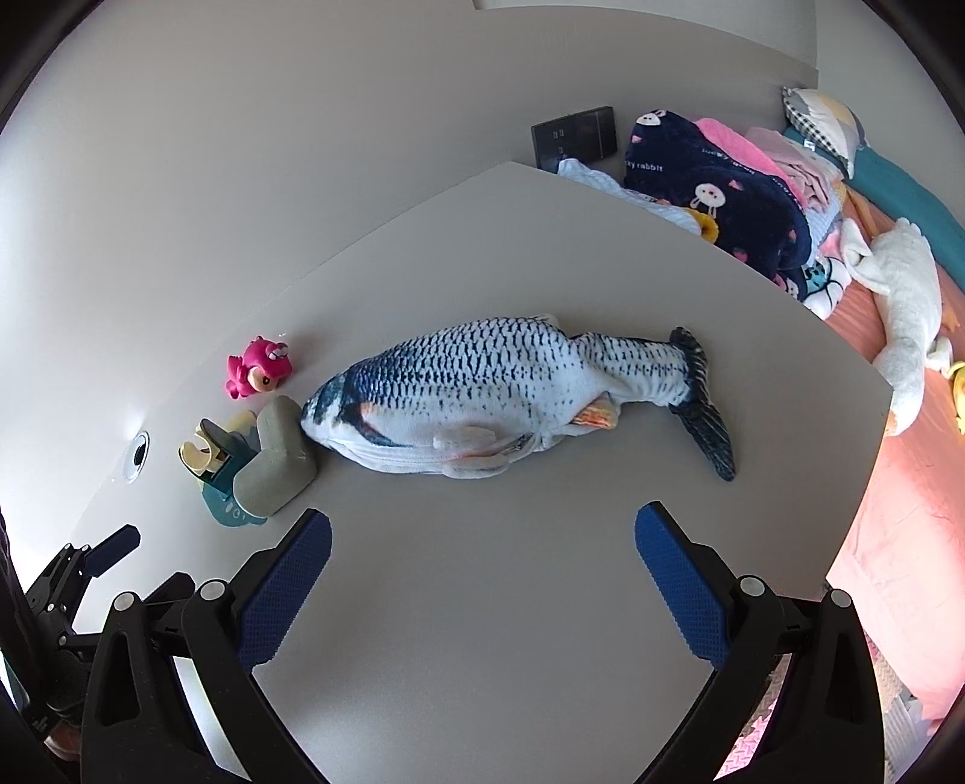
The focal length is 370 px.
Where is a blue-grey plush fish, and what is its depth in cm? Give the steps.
Location: (464, 401)
Edges: (518, 459), (519, 318)
Apparent size = √((519 - 518)² + (459 - 318)²) = 141 px
Physical size ≈ 7.1 cm
Depth = focal length · physical size / apparent size = 370 · 7.1 / 141 = 18.6 cm
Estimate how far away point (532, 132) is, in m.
0.39
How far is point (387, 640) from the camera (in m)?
0.16
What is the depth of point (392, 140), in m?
0.31
